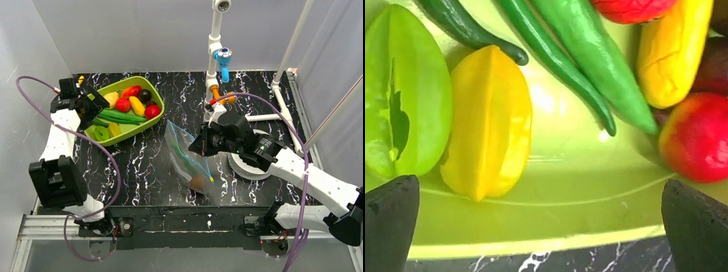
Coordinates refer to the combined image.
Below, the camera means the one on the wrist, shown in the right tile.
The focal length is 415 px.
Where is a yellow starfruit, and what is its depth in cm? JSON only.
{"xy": [489, 120], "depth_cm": 24.2}
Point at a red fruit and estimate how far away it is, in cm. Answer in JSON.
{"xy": [706, 137], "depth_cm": 31.0}
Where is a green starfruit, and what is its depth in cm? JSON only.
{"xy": [401, 89], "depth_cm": 22.2}
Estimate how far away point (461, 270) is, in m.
0.330
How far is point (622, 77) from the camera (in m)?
0.306
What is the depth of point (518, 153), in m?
0.255
